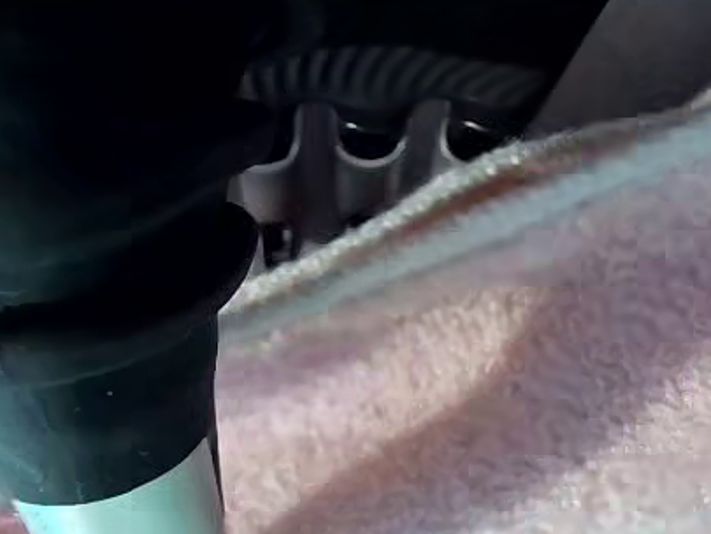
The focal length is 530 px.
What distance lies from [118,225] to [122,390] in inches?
0.73

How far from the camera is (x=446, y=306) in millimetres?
92

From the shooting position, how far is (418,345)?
92mm

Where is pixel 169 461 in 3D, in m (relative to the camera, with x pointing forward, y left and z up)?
(0.063, 0.023, -0.024)

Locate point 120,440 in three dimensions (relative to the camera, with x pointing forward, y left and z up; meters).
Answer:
(0.058, 0.027, -0.020)

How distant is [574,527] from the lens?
0.093 m

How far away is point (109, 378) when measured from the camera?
5.5 cm

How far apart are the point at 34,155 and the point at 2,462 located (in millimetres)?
36

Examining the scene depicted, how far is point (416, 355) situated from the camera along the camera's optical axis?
0.092m

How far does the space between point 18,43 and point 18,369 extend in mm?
30

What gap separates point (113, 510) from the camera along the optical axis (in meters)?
0.062

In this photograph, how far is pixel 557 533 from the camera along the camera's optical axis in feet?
0.306

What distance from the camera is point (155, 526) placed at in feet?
0.216

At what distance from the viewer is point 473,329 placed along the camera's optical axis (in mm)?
92

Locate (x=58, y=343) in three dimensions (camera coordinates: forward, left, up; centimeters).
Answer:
(5.2, 3.0, -0.8)
